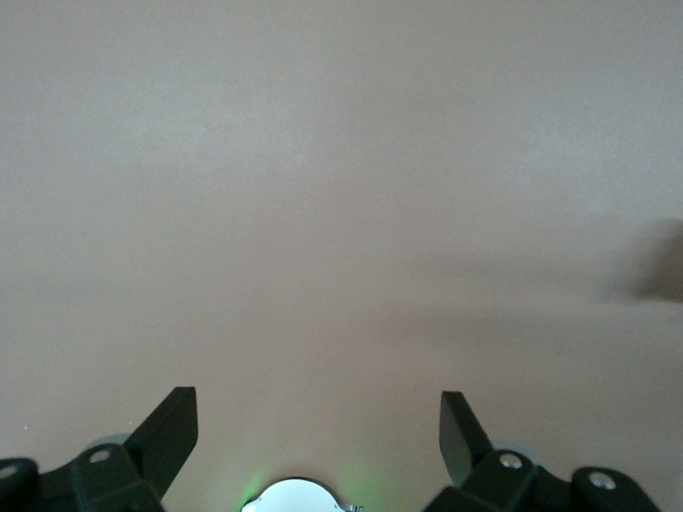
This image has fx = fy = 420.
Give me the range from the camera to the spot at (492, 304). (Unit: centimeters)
59.8 cm
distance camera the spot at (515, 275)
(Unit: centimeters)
58.9 cm
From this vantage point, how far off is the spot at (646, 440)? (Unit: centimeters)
62.4 cm
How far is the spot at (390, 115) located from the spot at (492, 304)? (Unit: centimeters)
30.4 cm
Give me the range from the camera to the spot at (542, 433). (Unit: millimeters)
630 mm
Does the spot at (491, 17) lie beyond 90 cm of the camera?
No
